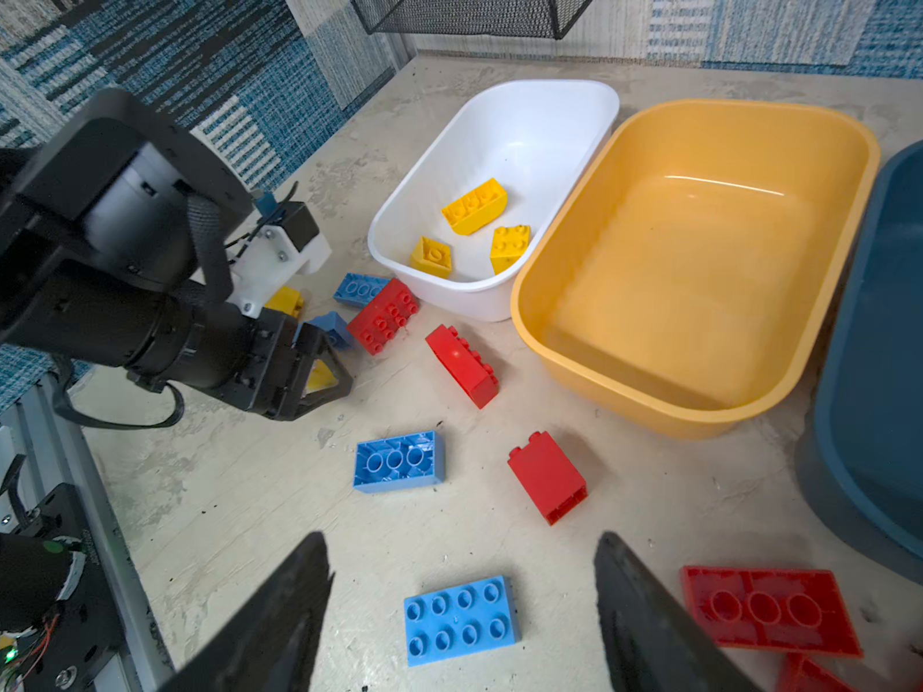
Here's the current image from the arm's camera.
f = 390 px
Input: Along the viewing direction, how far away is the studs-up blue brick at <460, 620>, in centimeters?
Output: 22.7 cm
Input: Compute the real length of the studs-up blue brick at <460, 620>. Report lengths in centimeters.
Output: 6.7 cm
